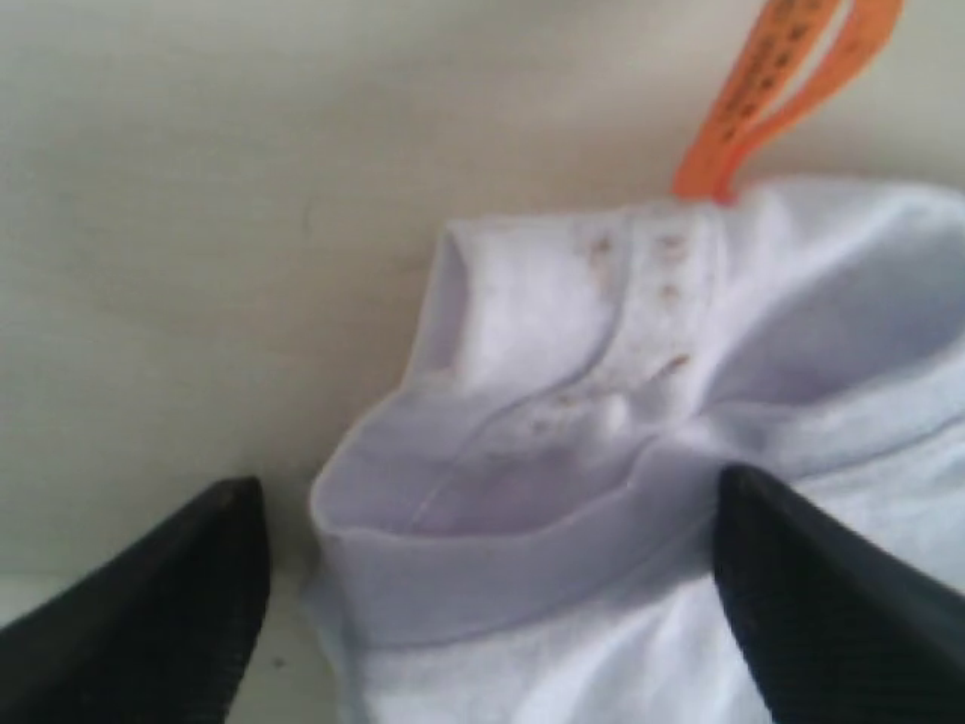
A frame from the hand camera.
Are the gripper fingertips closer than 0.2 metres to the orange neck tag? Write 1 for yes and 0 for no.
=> 1
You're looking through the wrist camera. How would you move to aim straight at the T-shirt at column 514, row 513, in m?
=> Right: 0.004 metres, up: 0.005 metres
